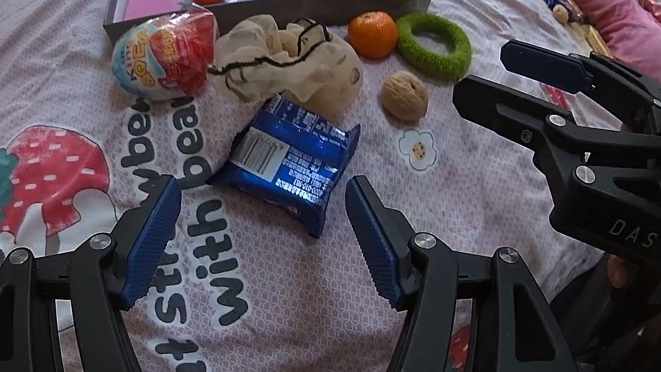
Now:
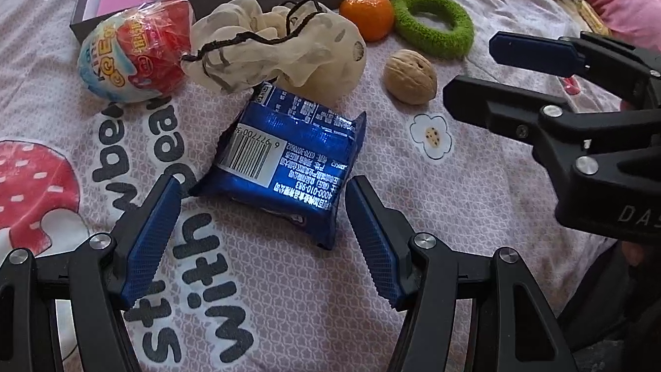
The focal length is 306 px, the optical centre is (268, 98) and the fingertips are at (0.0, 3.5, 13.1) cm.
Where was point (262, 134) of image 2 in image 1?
[270, 137]
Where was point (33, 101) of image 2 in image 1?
[65, 91]
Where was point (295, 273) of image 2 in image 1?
[287, 255]
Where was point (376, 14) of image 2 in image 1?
[380, 35]
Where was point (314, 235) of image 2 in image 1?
[306, 225]
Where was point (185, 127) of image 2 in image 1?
[204, 125]
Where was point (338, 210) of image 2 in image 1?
[328, 206]
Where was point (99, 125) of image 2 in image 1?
[129, 118]
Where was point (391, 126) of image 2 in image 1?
[382, 138]
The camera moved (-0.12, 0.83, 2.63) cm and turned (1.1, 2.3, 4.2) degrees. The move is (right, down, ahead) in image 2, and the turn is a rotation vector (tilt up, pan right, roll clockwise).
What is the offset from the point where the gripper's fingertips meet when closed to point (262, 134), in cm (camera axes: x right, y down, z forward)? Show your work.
Match in image 1: (270, 137)
Lens distortion: small
Without the rotation = (270, 137) rotated by (-1.1, -2.3, -4.2) degrees = (261, 143)
Disparity in y = 143 − 134 = 9 px, too small to triangulate
Depth ≈ 13.7 cm
Right of the camera = (x − centre x) × depth ÷ focal length = (262 − 268) × 13.7 ÷ 306 = -0.3 cm
Down from the camera = (y − centre y) × depth ÷ focal length = (134 − 98) × 13.7 ÷ 306 = 1.6 cm
Offset = (right, down, depth) − fingertips = (-0.3, 1.6, 13.7) − (0.0, 3.5, 13.1) = (-0.3, -1.9, 0.6) cm
Between the fingers? maybe
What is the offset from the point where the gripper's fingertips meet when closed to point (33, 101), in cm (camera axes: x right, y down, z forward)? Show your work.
Match in image 1: (65, 91)
Lens distortion: too large to triangulate
Depth ≈ 17.3 cm
Right of the camera ≈ -17.0 cm
Down from the camera ≈ 0.2 cm
Offset = (right, down, depth) − fingertips = (-17.0, 0.2, 17.3) − (0.0, 3.5, 13.1) = (-17.0, -3.3, 4.2) cm
Between the fingers? no
